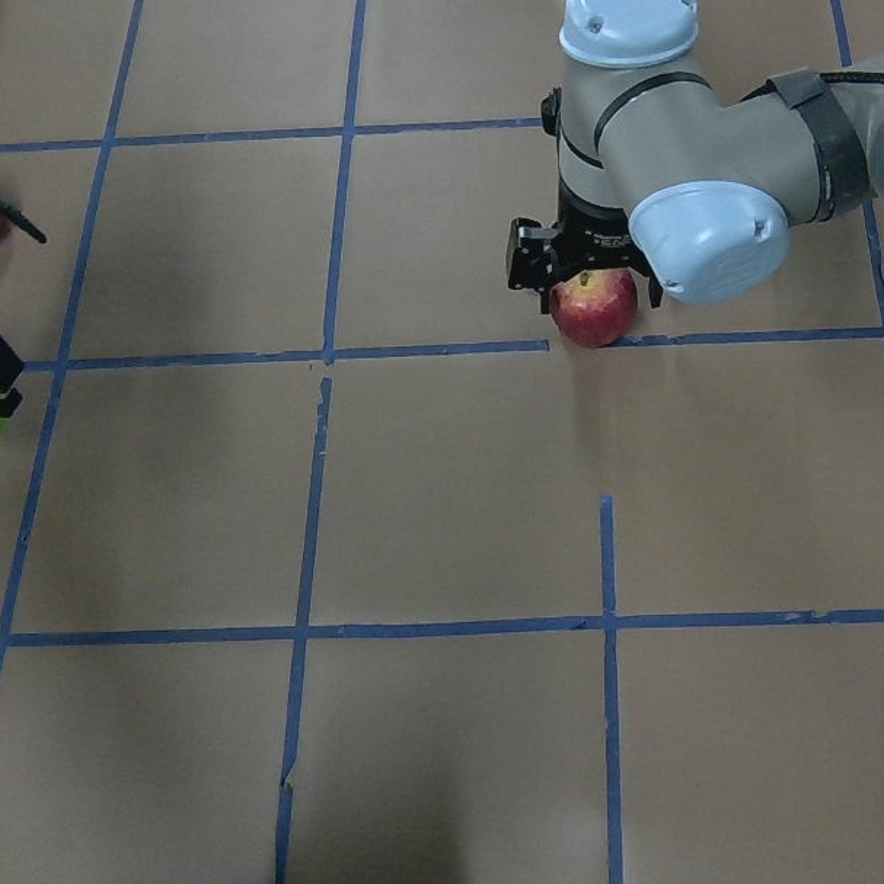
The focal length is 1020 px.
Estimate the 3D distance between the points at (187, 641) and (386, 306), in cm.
32.1
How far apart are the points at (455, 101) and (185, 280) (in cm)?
30.7
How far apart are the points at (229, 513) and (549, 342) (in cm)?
30.2
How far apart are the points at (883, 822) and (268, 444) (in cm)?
56.1
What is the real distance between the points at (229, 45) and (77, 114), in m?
0.166
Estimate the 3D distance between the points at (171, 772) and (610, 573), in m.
0.360
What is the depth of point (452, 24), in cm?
104.2
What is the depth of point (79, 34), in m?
1.065
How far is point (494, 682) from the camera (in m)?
0.772
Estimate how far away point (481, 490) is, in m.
0.834
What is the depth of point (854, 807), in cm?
72.2
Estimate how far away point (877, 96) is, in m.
0.540
